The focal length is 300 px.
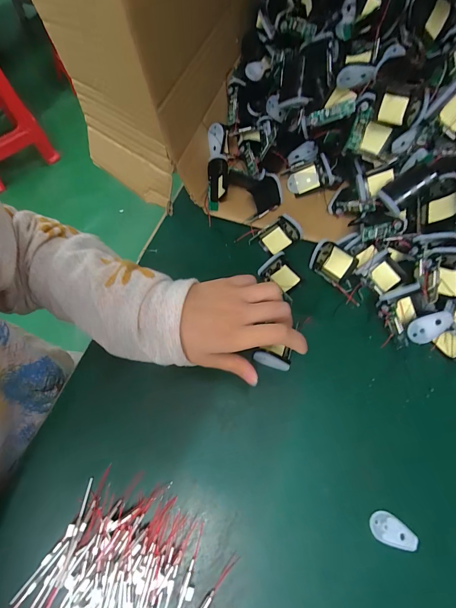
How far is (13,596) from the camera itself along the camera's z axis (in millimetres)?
198

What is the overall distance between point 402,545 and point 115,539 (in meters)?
0.231

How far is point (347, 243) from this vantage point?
34.7cm

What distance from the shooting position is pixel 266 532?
24.2 cm

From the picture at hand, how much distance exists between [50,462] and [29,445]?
0.088 feet

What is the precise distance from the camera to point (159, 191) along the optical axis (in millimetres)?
366

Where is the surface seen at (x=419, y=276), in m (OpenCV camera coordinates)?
(0.179, -0.024, 0.313)

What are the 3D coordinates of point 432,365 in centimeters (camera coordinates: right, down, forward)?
(19.6, 6.2, 31.3)

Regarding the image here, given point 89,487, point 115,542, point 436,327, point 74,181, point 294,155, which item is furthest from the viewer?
point 74,181

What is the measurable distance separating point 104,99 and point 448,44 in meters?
0.356

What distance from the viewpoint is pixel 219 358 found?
26.6 centimetres

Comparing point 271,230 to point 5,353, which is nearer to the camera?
point 5,353

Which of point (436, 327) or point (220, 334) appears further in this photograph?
point (436, 327)

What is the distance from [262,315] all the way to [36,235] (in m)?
0.226

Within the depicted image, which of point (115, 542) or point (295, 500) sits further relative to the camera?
point (295, 500)

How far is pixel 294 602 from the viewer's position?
0.221m

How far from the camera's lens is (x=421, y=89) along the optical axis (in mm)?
337

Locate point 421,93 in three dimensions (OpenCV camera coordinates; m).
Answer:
(0.185, -0.204, 0.339)

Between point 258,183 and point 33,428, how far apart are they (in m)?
0.360

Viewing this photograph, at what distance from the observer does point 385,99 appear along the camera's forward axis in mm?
353

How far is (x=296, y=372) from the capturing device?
12.38 inches

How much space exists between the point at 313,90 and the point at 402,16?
9.6 cm

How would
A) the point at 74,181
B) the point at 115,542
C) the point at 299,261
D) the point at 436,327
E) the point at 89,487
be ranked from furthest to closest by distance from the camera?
1. the point at 74,181
2. the point at 299,261
3. the point at 436,327
4. the point at 89,487
5. the point at 115,542
